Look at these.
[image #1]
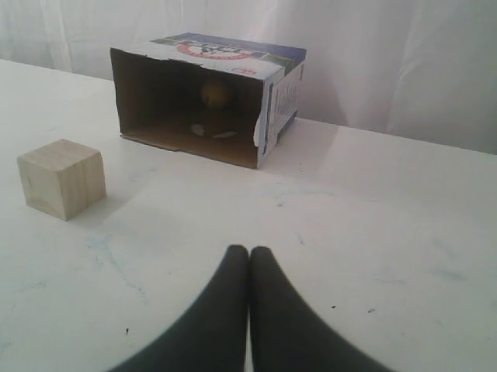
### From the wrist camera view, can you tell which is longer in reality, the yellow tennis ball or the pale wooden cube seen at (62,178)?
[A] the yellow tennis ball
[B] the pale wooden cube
[B] the pale wooden cube

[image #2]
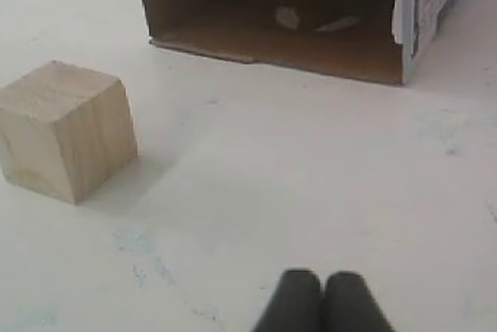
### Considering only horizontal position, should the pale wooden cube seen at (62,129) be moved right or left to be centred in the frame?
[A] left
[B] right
[B] right

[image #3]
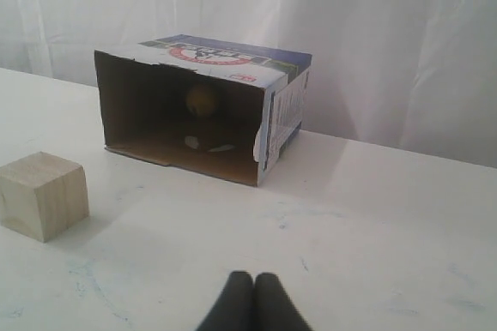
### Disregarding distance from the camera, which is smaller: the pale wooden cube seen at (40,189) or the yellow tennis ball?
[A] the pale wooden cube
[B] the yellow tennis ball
[B] the yellow tennis ball

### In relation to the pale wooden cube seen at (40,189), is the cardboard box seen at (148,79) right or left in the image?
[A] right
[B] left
[A] right

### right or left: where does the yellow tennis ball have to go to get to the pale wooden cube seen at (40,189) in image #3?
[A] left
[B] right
[A] left

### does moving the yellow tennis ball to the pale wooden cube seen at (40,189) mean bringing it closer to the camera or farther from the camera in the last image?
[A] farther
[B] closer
[B] closer

